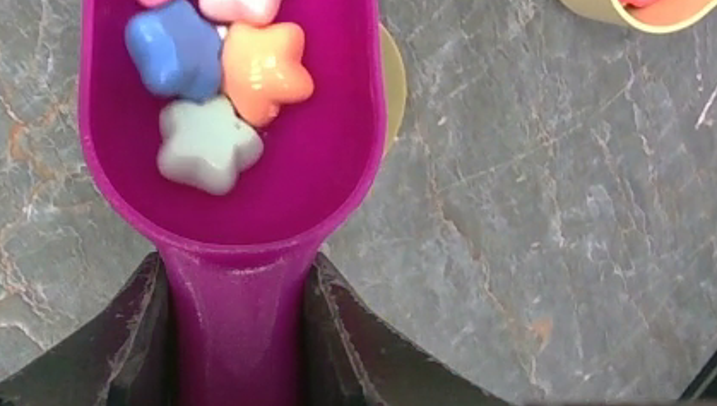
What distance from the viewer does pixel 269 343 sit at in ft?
0.39

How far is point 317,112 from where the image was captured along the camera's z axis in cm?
15.1

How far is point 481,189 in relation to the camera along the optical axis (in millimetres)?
362

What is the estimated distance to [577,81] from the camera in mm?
366

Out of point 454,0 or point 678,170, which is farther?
point 678,170

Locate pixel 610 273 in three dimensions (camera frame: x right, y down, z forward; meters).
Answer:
(0.133, 0.037, 0.423)

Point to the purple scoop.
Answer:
(242, 360)

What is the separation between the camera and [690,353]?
481mm

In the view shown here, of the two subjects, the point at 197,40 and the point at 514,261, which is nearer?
the point at 197,40

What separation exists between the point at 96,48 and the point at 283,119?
0.04 meters

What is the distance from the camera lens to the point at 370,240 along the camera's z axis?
0.34 m

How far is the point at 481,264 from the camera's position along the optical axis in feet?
1.24

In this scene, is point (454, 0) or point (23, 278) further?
point (454, 0)

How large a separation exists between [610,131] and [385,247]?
13.0 cm

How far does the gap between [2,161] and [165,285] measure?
0.557ft

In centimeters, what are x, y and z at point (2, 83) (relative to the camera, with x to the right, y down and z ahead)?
(-12.6, -4.2, 24.6)

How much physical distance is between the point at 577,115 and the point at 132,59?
0.889ft

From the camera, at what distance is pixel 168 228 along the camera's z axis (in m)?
0.12
